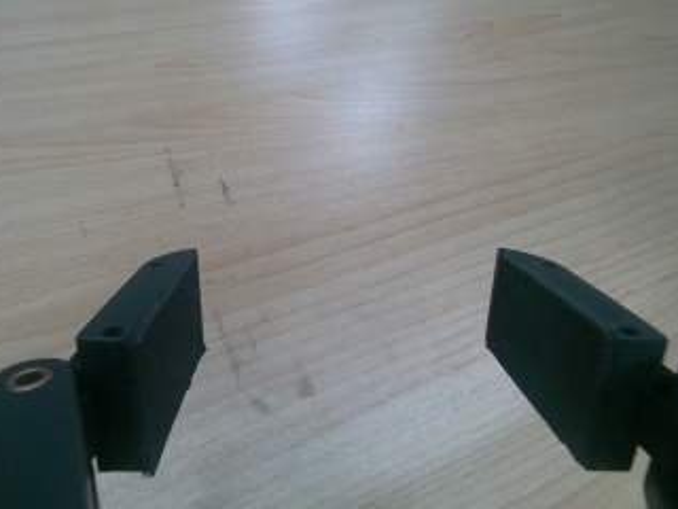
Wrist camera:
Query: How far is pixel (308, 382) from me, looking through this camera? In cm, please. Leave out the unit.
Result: 16.1
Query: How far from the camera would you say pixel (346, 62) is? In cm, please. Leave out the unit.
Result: 29.4
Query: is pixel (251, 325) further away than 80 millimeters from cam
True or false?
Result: true
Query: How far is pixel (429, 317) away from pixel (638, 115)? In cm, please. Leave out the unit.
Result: 21.7
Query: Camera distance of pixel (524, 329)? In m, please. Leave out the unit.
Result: 0.093
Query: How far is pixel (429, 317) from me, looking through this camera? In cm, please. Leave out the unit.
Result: 18.5
